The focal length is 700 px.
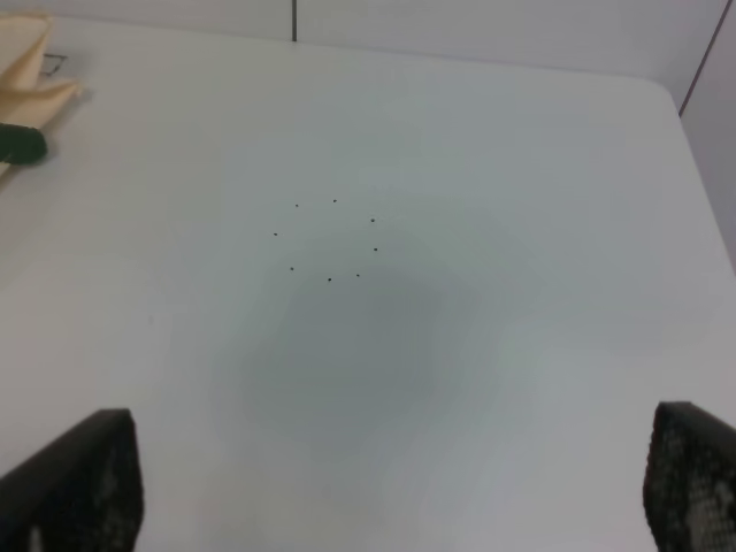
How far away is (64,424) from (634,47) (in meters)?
0.583

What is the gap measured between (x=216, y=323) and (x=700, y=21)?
1.688 feet

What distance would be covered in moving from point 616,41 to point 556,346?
352 mm

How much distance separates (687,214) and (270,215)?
1.071 ft

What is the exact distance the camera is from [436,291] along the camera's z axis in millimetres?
490

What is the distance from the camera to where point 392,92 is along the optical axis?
0.646 meters

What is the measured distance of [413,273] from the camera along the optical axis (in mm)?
500

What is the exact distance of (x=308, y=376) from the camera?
438 millimetres

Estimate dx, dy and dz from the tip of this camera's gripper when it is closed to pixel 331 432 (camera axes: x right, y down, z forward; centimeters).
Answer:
(-2.5, 6.2, 29.3)

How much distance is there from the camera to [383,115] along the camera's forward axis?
2.043ft

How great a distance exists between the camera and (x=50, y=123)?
58.8 centimetres

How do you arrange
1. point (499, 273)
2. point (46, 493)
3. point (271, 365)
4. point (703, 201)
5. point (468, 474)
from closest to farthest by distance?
point (46, 493)
point (468, 474)
point (271, 365)
point (499, 273)
point (703, 201)

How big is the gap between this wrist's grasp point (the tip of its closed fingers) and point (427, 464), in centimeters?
29.5

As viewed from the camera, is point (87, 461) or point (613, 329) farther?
point (613, 329)

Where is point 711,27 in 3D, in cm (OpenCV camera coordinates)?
(31.2, -22.9, 64.7)

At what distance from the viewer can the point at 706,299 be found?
499 mm

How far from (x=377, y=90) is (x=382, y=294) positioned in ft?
0.805

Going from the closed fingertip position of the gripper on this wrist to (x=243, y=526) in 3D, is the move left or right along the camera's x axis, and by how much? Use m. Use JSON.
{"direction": "left", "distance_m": 0.070}

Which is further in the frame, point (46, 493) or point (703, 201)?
point (703, 201)

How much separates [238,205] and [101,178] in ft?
0.360

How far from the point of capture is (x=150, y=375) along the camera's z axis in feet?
1.419

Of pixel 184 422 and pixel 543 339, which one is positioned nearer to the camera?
pixel 184 422

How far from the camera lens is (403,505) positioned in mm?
386

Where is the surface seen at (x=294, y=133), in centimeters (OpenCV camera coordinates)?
(-6.4, -12.2, 59.8)

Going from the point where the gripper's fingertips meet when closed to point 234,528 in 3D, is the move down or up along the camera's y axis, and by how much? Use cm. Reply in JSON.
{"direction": "down", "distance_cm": 10.3}

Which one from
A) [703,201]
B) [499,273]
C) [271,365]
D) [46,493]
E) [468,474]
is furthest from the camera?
[703,201]

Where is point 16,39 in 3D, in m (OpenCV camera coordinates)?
(-0.303, -0.204, 0.606)
